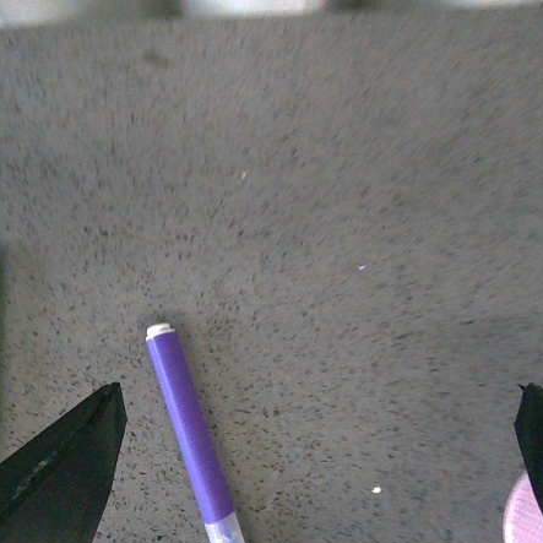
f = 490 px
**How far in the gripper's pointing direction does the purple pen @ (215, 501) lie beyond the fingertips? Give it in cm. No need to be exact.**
7

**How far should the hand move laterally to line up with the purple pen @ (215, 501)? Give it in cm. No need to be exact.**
4 to the left

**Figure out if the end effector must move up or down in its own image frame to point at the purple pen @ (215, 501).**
down

